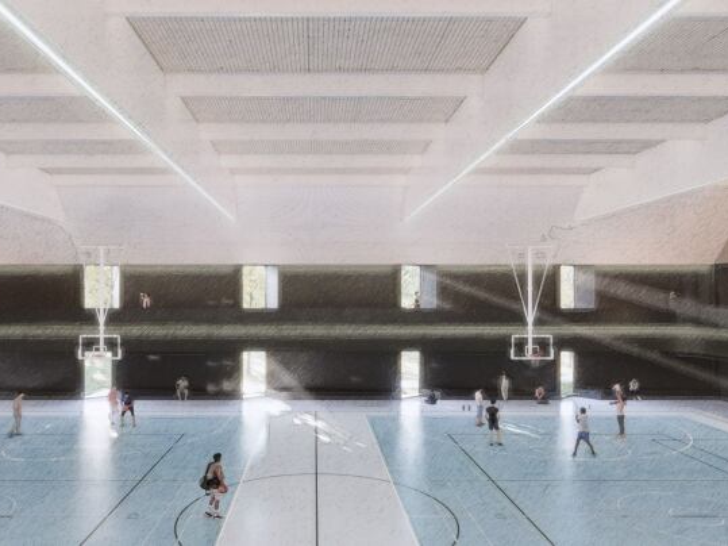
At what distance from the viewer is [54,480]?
39.9ft

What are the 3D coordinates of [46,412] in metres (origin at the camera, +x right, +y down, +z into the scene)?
(-11.39, 5.02, 19.69)

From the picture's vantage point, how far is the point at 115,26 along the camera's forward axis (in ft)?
21.0

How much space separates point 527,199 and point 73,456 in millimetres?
15637

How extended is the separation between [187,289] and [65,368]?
5.98 metres

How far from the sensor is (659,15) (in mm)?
4318

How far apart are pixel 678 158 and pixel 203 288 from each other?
1649cm

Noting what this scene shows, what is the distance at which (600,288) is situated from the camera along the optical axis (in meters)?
24.4

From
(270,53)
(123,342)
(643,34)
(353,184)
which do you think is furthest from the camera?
(123,342)

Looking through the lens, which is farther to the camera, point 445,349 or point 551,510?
point 445,349

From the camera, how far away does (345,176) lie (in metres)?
17.5

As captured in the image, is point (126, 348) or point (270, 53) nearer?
point (270, 53)

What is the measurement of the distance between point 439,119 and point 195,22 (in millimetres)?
5792

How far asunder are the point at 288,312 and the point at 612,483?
12.5 m

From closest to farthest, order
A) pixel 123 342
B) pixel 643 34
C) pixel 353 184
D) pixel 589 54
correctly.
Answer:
pixel 643 34 → pixel 589 54 → pixel 353 184 → pixel 123 342

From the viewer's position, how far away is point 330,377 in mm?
23221

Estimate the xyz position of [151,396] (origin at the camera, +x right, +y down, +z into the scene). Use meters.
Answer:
(-8.54, 4.97, 22.47)

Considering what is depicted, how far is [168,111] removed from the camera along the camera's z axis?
28.5ft

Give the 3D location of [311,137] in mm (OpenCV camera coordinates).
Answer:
(-1084, -2746, 11598)

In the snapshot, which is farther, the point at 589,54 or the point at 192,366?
the point at 192,366

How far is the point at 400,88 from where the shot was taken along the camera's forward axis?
29.7 feet

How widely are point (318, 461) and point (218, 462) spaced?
4.29m

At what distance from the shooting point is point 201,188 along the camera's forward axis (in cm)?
1122
